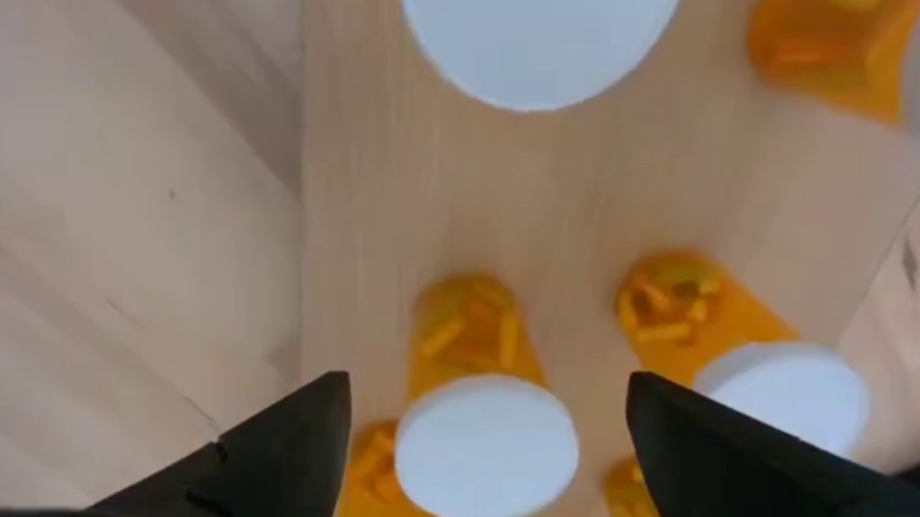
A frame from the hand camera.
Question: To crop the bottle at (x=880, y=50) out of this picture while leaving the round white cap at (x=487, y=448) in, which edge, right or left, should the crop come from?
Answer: right

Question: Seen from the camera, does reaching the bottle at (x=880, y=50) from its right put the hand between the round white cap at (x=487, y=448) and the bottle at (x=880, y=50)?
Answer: no

